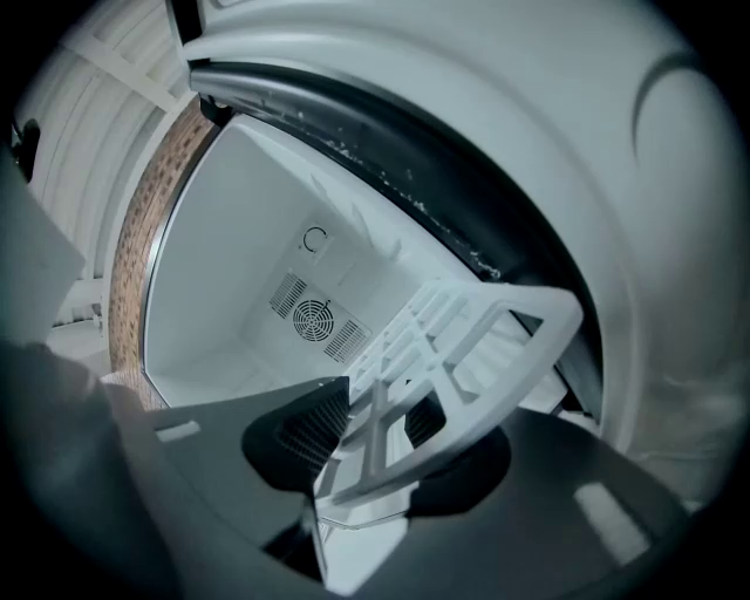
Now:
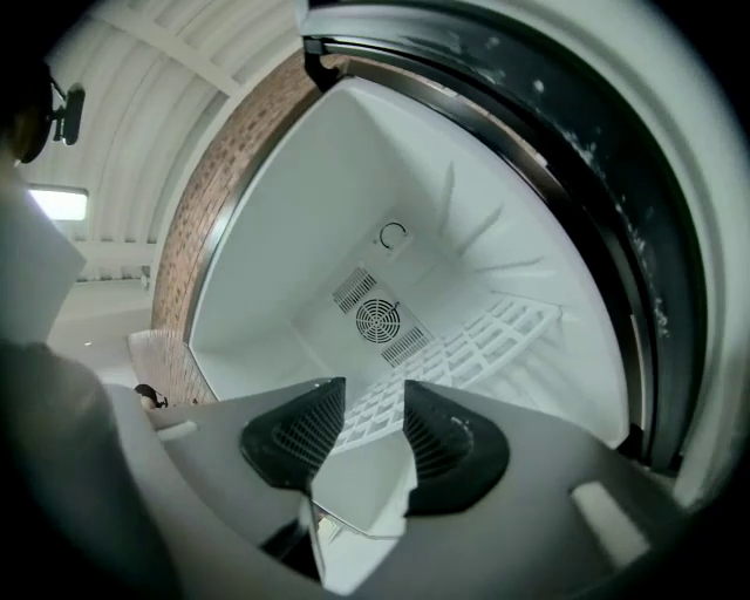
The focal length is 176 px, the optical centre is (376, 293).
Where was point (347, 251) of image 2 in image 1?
[277, 259]
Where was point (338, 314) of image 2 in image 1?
[277, 320]
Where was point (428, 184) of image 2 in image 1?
[319, 191]
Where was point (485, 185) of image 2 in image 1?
[340, 187]
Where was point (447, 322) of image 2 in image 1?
[376, 311]
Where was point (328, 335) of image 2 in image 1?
[273, 341]
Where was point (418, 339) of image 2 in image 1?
[354, 331]
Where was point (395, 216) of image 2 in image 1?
[314, 221]
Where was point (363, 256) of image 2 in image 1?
[292, 261]
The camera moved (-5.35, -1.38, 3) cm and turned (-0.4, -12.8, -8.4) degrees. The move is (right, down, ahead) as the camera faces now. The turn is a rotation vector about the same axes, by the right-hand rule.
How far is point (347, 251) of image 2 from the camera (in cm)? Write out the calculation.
Same point in image 1: (277, 259)
Lens distortion: too large to triangulate
Depth ≈ 31.6 cm
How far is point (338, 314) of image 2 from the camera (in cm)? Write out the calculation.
Same point in image 1: (277, 320)
Lens distortion: too large to triangulate
Depth ≈ 33.9 cm
